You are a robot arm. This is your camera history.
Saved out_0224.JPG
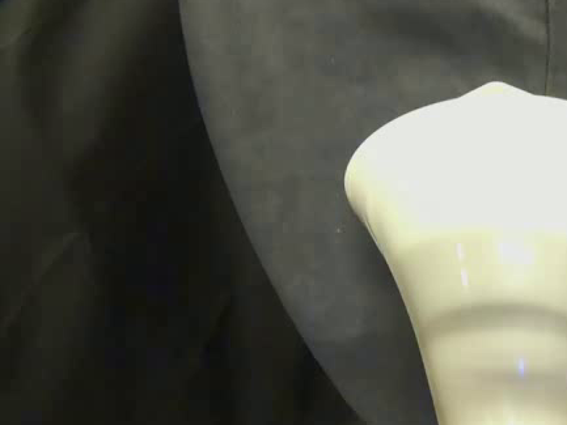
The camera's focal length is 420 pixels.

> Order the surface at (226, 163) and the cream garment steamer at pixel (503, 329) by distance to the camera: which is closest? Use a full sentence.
Looking at the surface at (226, 163) and the cream garment steamer at pixel (503, 329), what sits nearer the lens is the cream garment steamer at pixel (503, 329).
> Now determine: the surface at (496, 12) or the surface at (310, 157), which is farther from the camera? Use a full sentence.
Comparing how far the surface at (496, 12) and the surface at (310, 157) are from the camera, the farther is the surface at (310, 157).
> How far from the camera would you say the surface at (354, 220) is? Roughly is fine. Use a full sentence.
Looking through the camera, the surface at (354, 220) is about 0.19 meters away.
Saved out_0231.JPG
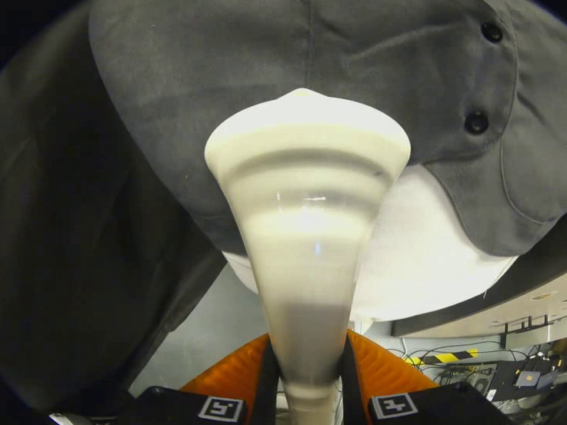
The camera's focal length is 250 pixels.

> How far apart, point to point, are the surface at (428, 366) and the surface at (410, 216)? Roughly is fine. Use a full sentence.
A string stretched from the surface at (428, 366) to the surface at (410, 216) would measure 1.14 meters.
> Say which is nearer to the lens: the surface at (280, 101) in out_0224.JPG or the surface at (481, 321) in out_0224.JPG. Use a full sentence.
Of the surface at (280, 101) in out_0224.JPG and the surface at (481, 321) in out_0224.JPG, the shallower in depth is the surface at (481, 321) in out_0224.JPG.
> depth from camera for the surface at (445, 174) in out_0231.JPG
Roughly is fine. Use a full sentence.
The z-distance from the camera to the surface at (445, 174) in out_0231.JPG is 0.13 meters.
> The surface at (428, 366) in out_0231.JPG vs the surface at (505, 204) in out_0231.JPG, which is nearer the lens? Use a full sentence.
When the surface at (428, 366) in out_0231.JPG and the surface at (505, 204) in out_0231.JPG are compared by distance to the camera, the closer is the surface at (505, 204) in out_0231.JPG.
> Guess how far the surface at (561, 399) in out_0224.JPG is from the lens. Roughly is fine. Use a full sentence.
Along the camera's viewing axis, the surface at (561, 399) in out_0224.JPG is 0.08 meters out.
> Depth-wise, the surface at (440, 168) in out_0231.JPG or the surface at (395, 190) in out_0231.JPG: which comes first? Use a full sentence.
Of the surface at (395, 190) in out_0231.JPG and the surface at (440, 168) in out_0231.JPG, the one nearer the lens is the surface at (440, 168) in out_0231.JPG.
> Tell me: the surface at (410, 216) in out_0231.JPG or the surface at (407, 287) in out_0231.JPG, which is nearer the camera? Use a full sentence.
Looking at the surface at (410, 216) in out_0231.JPG and the surface at (407, 287) in out_0231.JPG, the camera sits closer to the surface at (410, 216) in out_0231.JPG.
